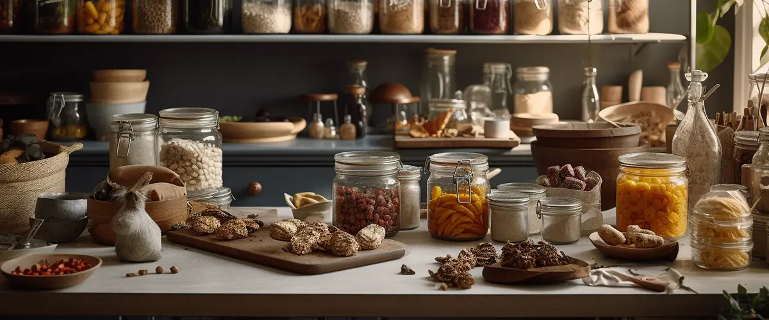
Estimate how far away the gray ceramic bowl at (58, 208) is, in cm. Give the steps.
Edges: (34, 207), (87, 207)
Physical size ≈ 11.7 cm
Size in pixels = 87 - 34 = 53 px
Focal length ≈ 840 px
Depth = focal length * physical size / size in pixels = 840 * 11.7 / 53 = 185.4 cm
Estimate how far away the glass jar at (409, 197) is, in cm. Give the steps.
Edges: (409, 165), (409, 230)
Physical size ≈ 15.8 cm
Size in pixels = 230 - 165 = 65 px
Depth = focal length * physical size / size in pixels = 840 * 15.8 / 65 = 204.2 cm
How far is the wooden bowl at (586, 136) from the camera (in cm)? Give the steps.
Edges: (534, 135), (640, 135)
Physical size ≈ 26.3 cm
Size in pixels = 640 - 534 = 106 px
Depth = focal length * physical size / size in pixels = 840 * 26.3 / 106 = 208.4 cm
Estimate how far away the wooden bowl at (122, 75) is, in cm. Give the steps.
Edges: (92, 76), (146, 75)
Physical size ≈ 22.9 cm
Size in pixels = sqrt((146 - 92)^2 + (76 - 75)^2) = 54 px
Depth = focal length * physical size / size in pixels = 840 * 22.9 / 54 = 356.2 cm
